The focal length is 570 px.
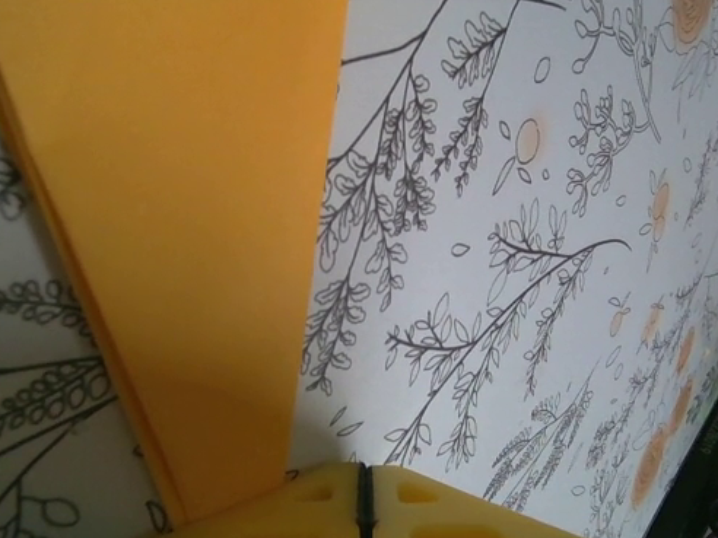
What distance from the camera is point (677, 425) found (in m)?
0.284

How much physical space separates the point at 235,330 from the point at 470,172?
53mm

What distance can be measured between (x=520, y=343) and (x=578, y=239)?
0.106 ft

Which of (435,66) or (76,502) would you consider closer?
(76,502)

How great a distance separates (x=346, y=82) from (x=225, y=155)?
0.022m

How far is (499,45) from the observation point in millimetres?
100

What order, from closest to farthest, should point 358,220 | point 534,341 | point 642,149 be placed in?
point 358,220 < point 534,341 < point 642,149

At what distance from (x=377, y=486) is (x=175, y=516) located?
27 mm

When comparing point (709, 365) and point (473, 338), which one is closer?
point (473, 338)

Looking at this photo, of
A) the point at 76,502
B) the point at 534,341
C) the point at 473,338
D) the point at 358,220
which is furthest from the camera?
the point at 534,341

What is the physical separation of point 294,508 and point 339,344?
24 mm

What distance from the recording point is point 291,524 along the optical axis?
0.230 ft

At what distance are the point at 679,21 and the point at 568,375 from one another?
104 mm

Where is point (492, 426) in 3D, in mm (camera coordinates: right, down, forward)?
(31, 36, 130)

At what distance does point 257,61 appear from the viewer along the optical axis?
6.4cm

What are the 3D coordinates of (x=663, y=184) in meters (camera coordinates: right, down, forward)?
(0.097, -0.027, 0.182)

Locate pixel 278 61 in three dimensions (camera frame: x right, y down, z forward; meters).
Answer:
(-0.009, -0.024, 0.066)

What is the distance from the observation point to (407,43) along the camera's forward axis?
0.271 ft

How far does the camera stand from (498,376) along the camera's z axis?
0.126 meters

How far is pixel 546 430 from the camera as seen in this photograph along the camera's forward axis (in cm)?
15.5

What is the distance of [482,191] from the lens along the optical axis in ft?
0.346

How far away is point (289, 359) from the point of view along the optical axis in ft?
0.252
